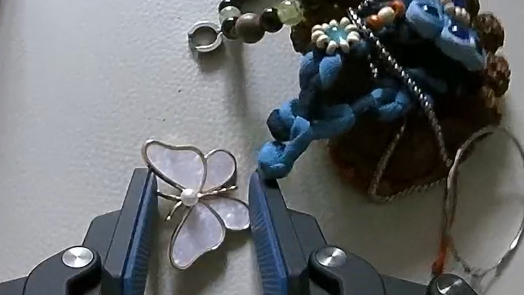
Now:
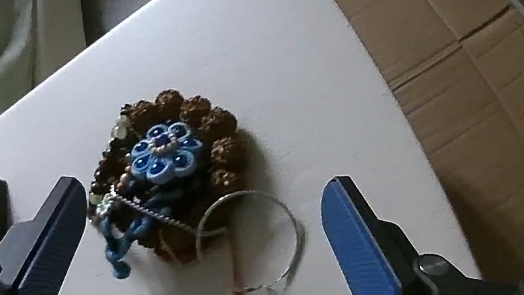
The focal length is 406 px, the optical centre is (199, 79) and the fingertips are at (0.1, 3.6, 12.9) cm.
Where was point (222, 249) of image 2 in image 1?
[429, 198]
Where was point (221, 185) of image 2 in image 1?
[494, 109]
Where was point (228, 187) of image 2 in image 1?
[495, 120]
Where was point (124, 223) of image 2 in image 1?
[353, 85]
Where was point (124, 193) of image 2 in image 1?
[378, 35]
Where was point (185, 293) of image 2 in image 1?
[353, 241]
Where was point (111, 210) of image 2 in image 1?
[351, 48]
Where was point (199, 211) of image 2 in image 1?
[454, 128]
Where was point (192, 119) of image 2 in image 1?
[469, 6]
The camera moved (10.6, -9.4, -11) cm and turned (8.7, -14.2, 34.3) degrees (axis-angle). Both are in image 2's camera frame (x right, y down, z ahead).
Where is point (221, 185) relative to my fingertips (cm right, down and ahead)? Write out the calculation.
Same point in image 1: (494, 109)
Lens distortion: too large to triangulate
Depth ≈ 19.7 cm
Right of the camera = (x - centre x) · depth / focal length = (221 - 199) · 19.7 / 406 = 1.1 cm
Down from the camera = (y - centre y) · depth / focal length = (185 - 79) · 19.7 / 406 = 5.1 cm
From the fingertips = (right, down, depth) - fingertips = (1.1, 5.1, 19.7) - (0.1, 3.6, 12.9) = (1.0, 1.5, 6.8) cm
Between the fingers? no
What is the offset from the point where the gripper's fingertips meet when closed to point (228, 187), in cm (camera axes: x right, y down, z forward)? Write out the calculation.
Same point in image 1: (495, 120)
Lens distortion: too large to triangulate
Depth ≈ 19.7 cm
Right of the camera ≈ 1.5 cm
Down from the camera ≈ 5.4 cm
From the fingertips = (right, down, depth) - fingertips = (1.5, 5.4, 19.7) - (0.1, 3.6, 12.9) = (1.4, 1.8, 6.8) cm
Between the fingers? no
